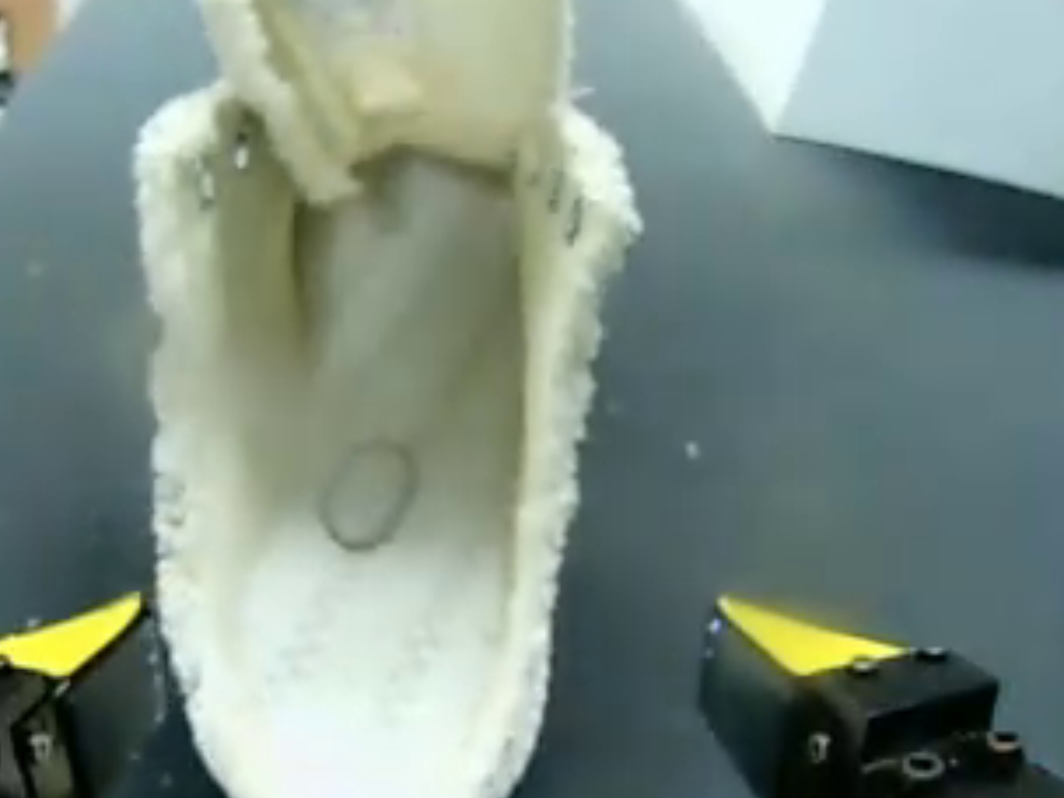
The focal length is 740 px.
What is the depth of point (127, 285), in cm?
24.2
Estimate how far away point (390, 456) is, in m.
0.19
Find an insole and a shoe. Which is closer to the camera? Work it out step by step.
Insole: pixel (369, 596), depth ≈ 16.7 cm
Shoe: pixel (330, 316), depth ≈ 22.4 cm
Comparison: 16.7 < 22.4
Closer: insole
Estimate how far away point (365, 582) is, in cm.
16.9
